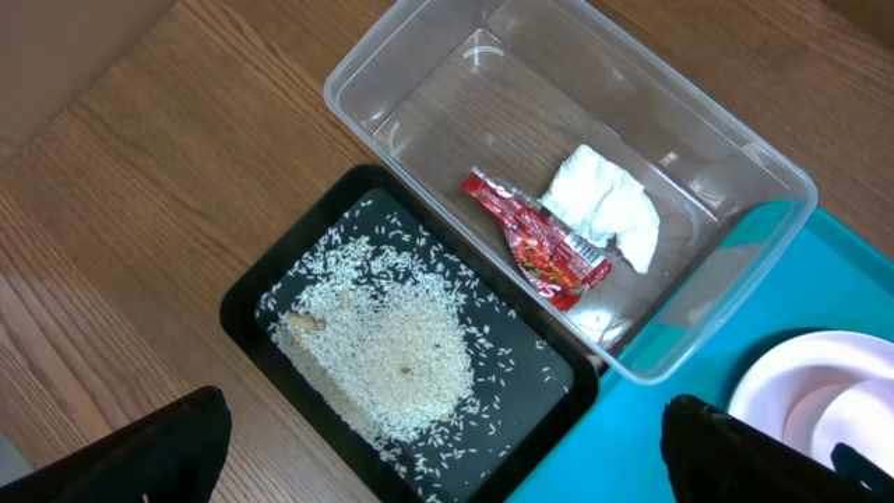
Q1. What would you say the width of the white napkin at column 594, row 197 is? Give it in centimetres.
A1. 6.3 centimetres

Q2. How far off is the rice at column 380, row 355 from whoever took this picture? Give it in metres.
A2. 0.397 metres

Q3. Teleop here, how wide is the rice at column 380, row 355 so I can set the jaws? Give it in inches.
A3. 7.5 inches

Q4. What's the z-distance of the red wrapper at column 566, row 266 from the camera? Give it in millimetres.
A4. 362 millimetres

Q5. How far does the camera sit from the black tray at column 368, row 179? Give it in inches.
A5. 16.3 inches

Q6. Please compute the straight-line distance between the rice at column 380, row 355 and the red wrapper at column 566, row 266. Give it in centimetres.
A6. 17.6 centimetres

